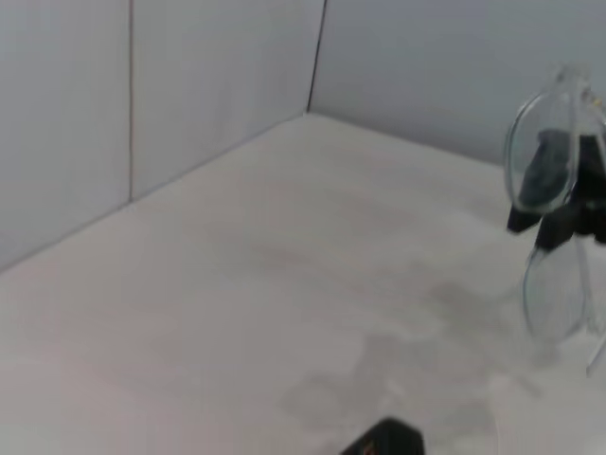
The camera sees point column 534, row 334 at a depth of 0.432 metres.
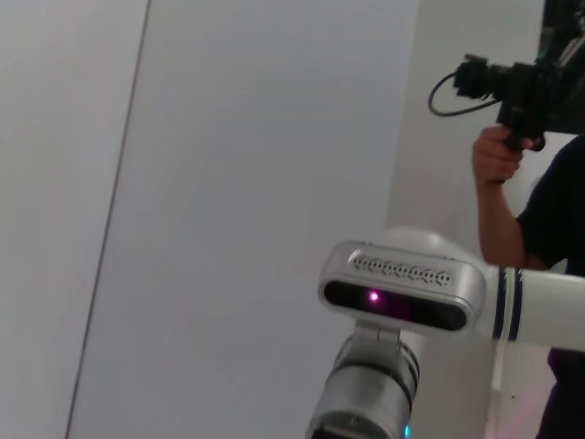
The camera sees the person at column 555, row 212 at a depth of 1.034 metres.
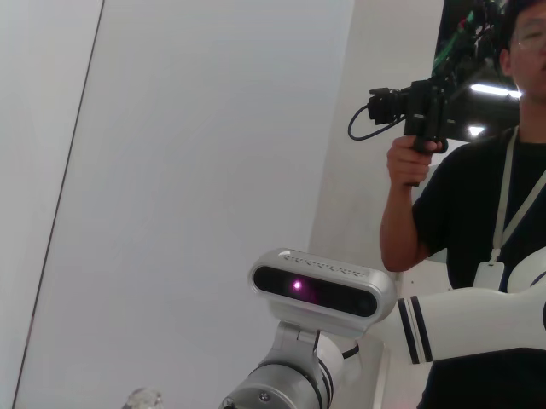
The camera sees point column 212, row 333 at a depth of 0.775 metres.
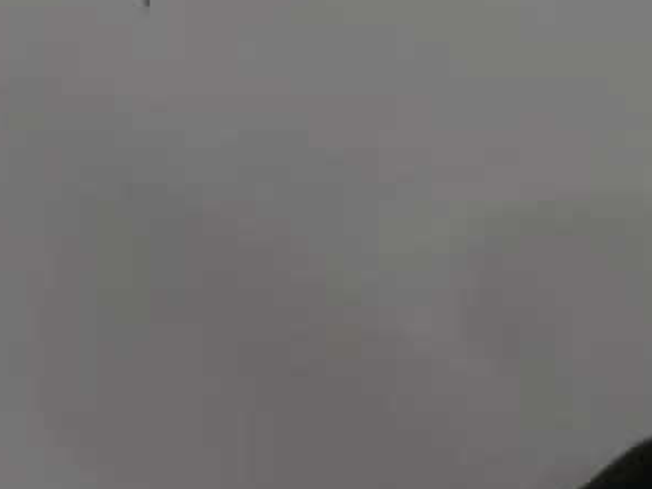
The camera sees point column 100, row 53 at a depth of 0.364 metres.
